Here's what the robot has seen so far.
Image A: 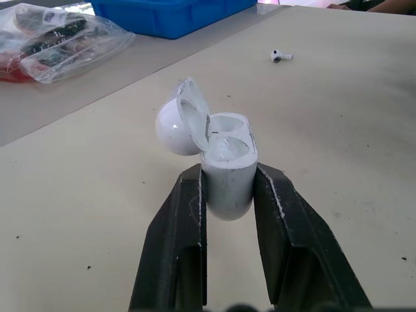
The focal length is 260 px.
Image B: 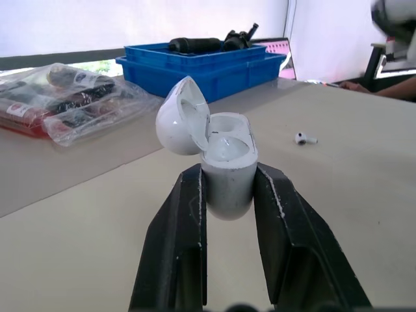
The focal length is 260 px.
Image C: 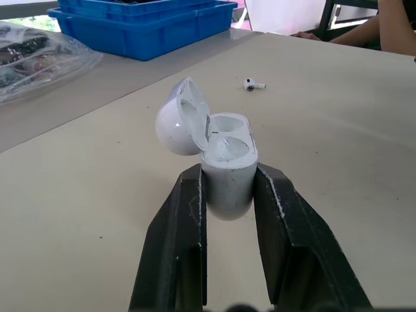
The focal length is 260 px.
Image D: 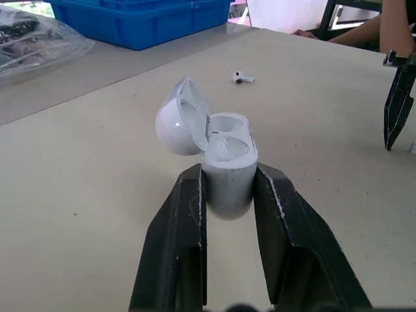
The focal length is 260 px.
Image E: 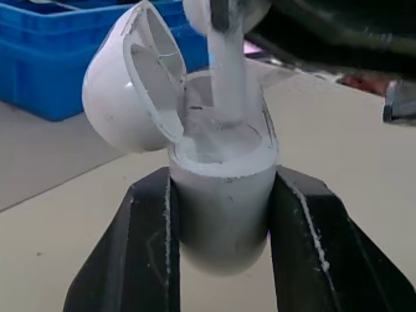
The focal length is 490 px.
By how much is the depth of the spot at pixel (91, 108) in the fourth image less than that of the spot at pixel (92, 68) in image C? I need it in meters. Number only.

0.126

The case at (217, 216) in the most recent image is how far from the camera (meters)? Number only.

0.083

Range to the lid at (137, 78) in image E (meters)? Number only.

0.075

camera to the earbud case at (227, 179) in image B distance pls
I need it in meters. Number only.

0.083

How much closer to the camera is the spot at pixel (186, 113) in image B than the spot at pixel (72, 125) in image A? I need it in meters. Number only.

0.153

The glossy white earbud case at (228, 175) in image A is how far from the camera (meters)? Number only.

0.081

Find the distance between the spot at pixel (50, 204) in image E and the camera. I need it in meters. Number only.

0.286

